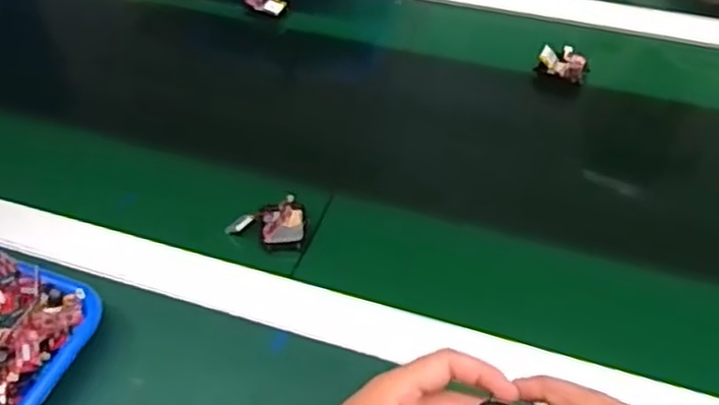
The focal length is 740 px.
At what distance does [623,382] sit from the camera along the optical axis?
59.1 centimetres

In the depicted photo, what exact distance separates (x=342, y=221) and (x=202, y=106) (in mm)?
701

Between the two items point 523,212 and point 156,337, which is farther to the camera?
point 523,212

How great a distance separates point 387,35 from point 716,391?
501mm

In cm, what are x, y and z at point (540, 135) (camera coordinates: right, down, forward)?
(25.8, -9.6, 105.0)

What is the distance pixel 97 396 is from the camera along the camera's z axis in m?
0.49

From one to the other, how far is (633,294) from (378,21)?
0.42m

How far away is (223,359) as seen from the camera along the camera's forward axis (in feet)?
1.65

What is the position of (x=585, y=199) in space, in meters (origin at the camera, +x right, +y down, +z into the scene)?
(0.324, -0.005, 1.055)

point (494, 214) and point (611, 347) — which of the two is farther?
point (494, 214)

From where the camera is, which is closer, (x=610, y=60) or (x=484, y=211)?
(x=610, y=60)

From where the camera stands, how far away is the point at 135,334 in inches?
19.91

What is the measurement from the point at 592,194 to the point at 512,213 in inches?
4.66

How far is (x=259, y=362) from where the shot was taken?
0.50 metres

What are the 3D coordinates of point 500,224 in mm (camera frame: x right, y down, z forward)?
(209, 33, 1091)

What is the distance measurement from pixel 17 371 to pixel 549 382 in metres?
0.33

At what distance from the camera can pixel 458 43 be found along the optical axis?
876 millimetres

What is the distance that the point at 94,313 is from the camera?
19.43 inches

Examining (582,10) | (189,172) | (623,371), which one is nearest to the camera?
(623,371)

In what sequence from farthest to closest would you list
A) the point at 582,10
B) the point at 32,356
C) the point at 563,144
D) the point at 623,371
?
the point at 563,144
the point at 582,10
the point at 623,371
the point at 32,356

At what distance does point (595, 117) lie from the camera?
1.02m

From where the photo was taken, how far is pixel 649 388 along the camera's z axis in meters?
0.58

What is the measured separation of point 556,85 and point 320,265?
29.2 centimetres
